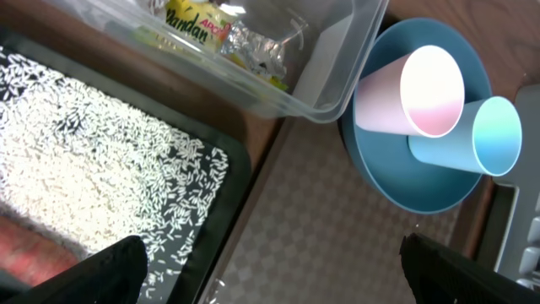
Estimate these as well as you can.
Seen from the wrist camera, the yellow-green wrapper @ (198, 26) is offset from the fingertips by 63 millimeters to the left.
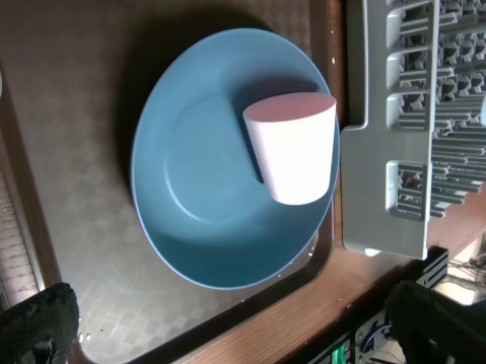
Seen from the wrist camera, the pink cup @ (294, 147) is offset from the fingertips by 50 millimeters to the right.
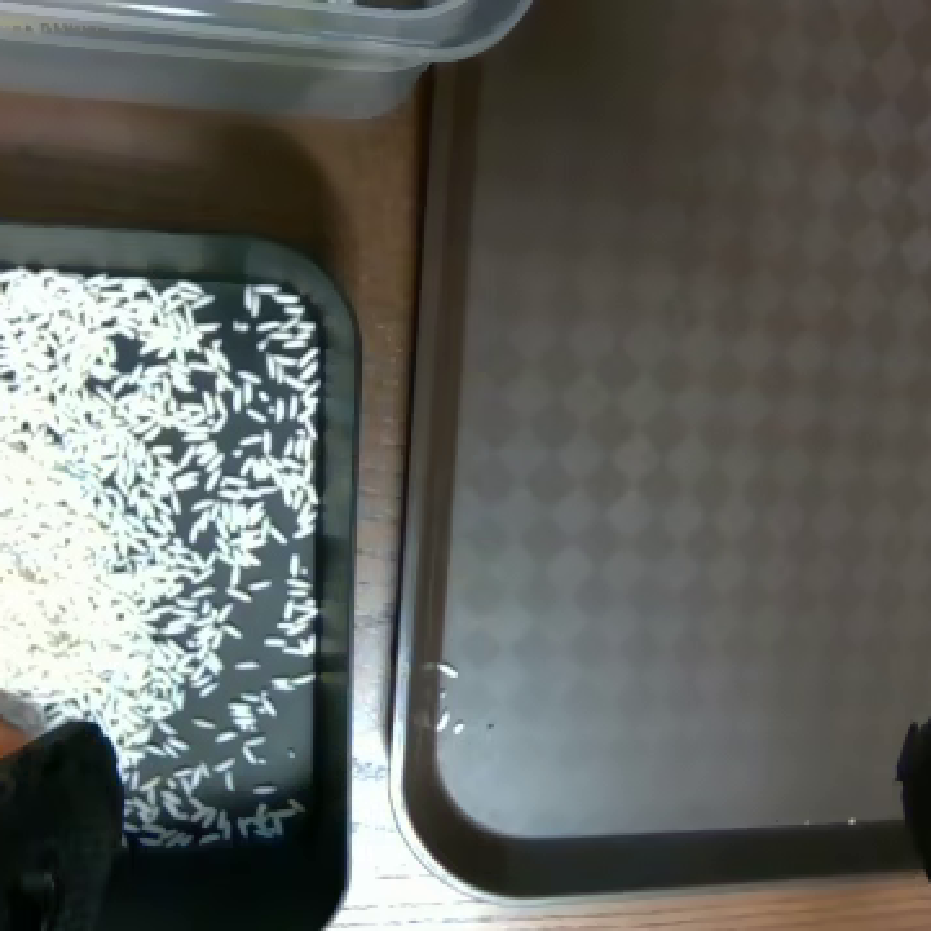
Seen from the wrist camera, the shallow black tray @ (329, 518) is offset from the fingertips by 50 millimeters to the left.
